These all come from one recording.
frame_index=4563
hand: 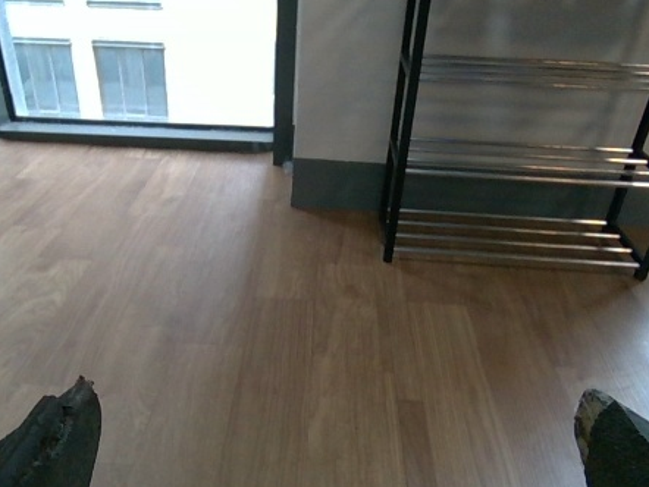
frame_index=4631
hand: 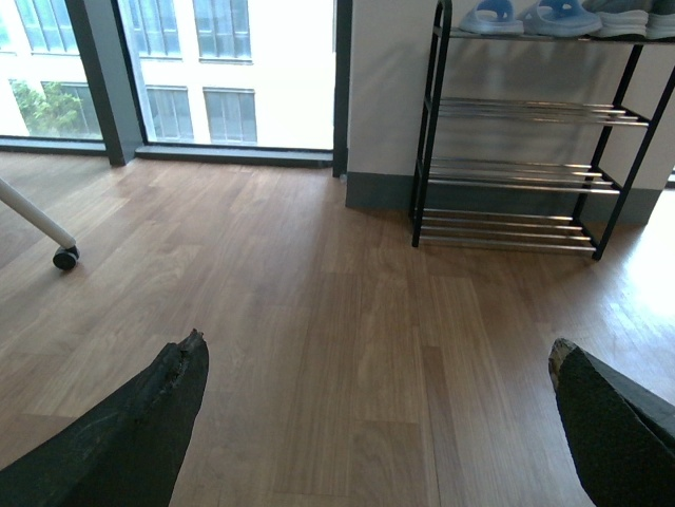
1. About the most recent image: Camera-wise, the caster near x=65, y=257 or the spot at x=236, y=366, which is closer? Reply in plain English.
Pretty sure it's the spot at x=236, y=366.
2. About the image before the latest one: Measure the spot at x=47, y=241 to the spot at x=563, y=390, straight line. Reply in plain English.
Estimated: 96.7cm.
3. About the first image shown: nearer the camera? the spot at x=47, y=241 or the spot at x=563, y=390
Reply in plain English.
The spot at x=563, y=390.
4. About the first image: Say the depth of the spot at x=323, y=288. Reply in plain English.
Roughly 103.6cm from the viewpoint.
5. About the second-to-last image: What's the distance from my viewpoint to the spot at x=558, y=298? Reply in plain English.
103.9cm.
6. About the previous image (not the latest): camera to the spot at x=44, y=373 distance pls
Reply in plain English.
It's roughly 80.7cm from the lens.
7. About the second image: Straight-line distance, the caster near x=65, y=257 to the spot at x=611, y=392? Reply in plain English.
Just about 117.6cm.
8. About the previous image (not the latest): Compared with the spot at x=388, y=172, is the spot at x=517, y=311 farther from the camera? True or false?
false
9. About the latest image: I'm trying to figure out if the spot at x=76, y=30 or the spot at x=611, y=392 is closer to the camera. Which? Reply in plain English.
the spot at x=611, y=392
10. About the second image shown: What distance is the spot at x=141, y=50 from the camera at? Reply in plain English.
The depth is 157.4cm.
